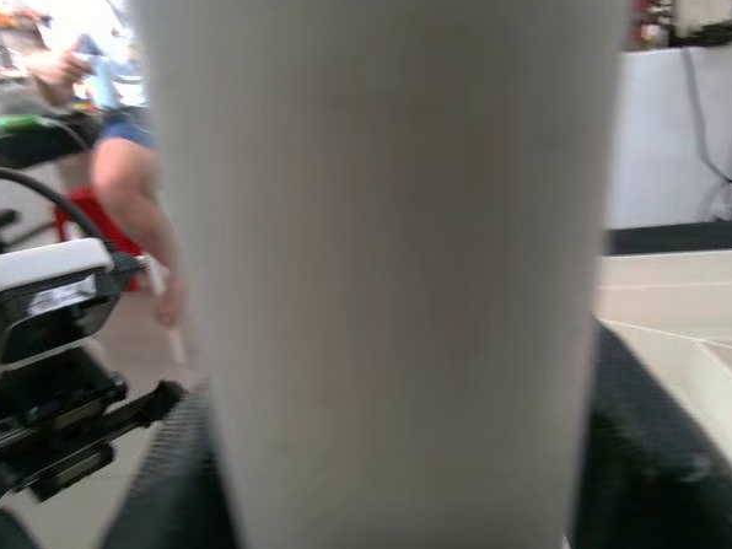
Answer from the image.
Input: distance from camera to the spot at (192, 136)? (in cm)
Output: Seen from the camera, the spot at (192, 136) lies at a depth of 4.7 cm.
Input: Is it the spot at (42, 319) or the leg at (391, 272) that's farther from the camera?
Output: Of the spot at (42, 319) and the leg at (391, 272), the more remote from the camera is the spot at (42, 319).
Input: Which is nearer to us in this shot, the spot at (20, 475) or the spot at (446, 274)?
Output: Of the spot at (20, 475) and the spot at (446, 274), the one in front from the camera's view is the spot at (446, 274).
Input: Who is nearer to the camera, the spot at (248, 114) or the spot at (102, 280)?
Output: Of the two, the spot at (248, 114) and the spot at (102, 280), the one nearest the camera is the spot at (248, 114).
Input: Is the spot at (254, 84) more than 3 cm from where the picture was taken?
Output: yes
